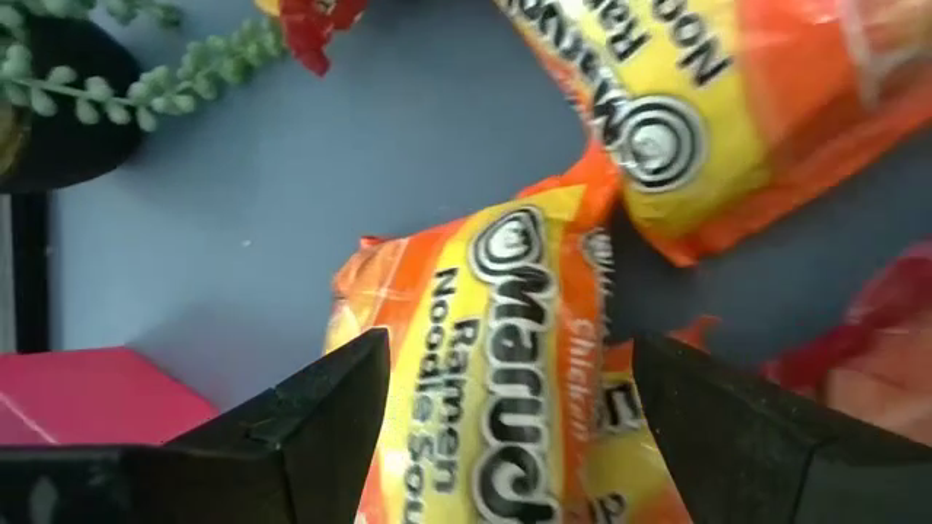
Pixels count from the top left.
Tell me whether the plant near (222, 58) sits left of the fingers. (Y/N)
Y
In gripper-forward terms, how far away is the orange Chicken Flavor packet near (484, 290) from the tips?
0.6 cm or so.
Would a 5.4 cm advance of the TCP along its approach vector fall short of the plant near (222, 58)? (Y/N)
Y
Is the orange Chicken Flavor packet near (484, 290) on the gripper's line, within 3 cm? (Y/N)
Y
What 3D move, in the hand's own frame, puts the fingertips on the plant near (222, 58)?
It's 11.9 cm to the left, 7.1 cm up and 12.7 cm forward.
